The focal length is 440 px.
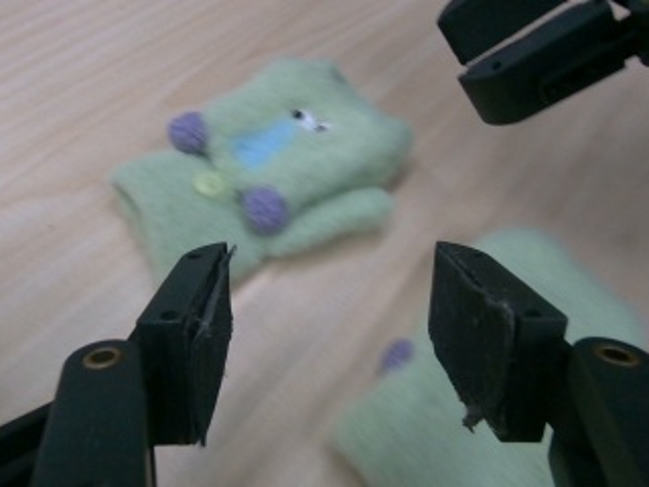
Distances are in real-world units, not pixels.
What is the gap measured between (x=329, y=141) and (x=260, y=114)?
0.029m

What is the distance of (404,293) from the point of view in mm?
169

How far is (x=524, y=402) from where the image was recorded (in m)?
0.072

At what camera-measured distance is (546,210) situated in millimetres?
202

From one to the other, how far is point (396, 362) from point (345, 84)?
11.8 cm

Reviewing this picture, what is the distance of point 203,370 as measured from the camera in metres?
0.075

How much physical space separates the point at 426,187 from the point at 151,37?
0.494 feet

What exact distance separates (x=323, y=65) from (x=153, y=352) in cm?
15.9

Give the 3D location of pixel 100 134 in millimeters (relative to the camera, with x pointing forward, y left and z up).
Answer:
(177, 93, 45)

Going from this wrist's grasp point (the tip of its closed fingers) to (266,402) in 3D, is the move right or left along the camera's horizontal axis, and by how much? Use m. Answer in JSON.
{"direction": "left", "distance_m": 0.021}

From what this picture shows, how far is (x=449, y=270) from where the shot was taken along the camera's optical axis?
90 millimetres

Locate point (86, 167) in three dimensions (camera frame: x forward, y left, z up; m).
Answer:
(0.169, 0.095, 0.030)

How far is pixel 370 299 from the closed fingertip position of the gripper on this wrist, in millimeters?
55

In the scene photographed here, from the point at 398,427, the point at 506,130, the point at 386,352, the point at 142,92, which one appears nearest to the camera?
the point at 398,427

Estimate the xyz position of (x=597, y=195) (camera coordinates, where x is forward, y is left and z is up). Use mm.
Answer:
(211, -126, 22)

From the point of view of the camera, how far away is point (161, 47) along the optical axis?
207 millimetres

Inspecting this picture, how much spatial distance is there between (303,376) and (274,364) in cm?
1.0

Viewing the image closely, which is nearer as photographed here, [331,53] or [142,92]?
[142,92]

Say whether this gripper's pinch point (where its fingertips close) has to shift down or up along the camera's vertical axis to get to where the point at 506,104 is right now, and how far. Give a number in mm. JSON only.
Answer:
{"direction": "up", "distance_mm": 51}

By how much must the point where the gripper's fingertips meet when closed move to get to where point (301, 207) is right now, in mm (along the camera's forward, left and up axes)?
(45, 11, 20)

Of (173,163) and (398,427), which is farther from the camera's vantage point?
(173,163)

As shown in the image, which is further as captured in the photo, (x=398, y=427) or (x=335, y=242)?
(x=335, y=242)

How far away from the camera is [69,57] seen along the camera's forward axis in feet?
0.635

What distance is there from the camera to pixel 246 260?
0.154 m

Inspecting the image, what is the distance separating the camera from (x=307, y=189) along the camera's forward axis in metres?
0.157

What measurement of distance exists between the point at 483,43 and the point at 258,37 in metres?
0.113

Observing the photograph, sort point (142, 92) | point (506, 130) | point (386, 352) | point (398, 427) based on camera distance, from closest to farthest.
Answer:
point (398, 427)
point (386, 352)
point (142, 92)
point (506, 130)
